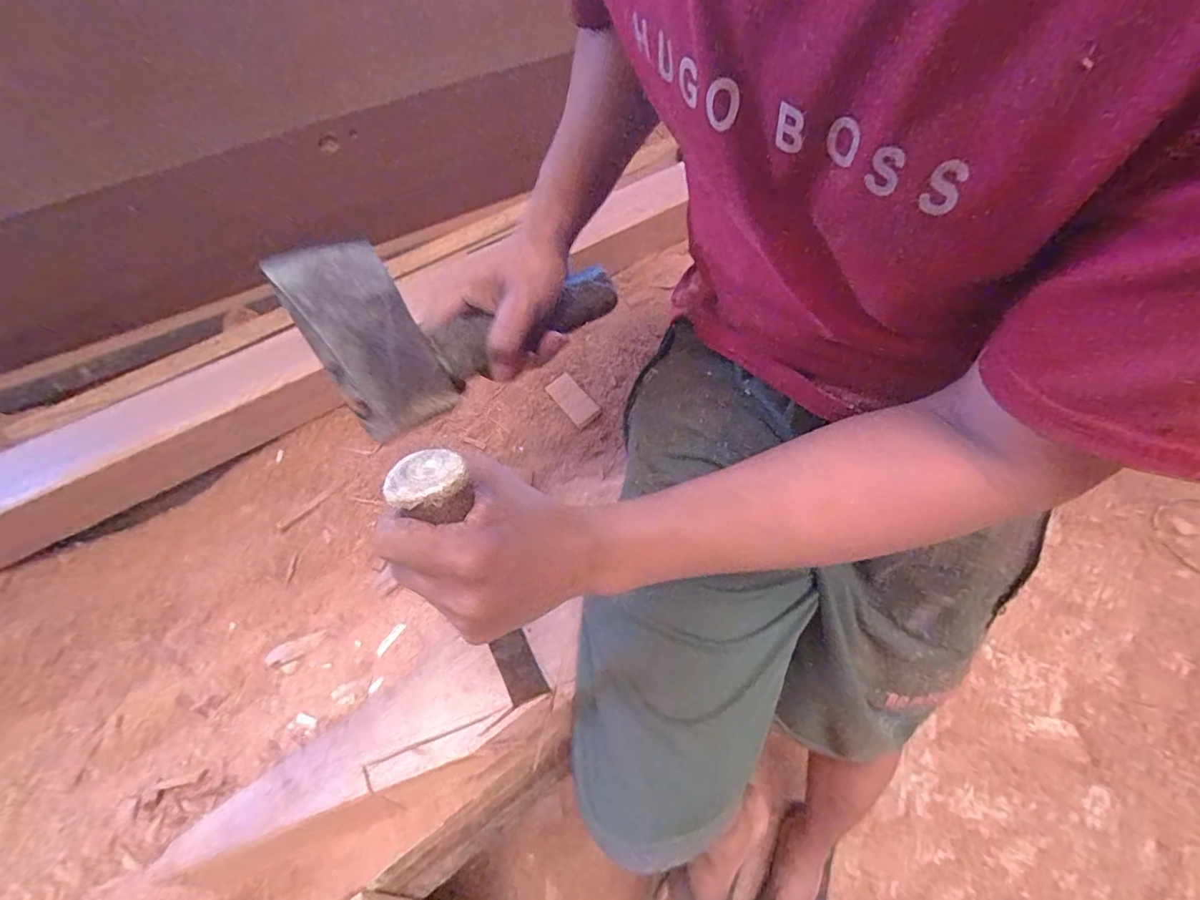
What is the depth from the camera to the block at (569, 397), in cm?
70.8
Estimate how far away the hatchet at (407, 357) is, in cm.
37.8
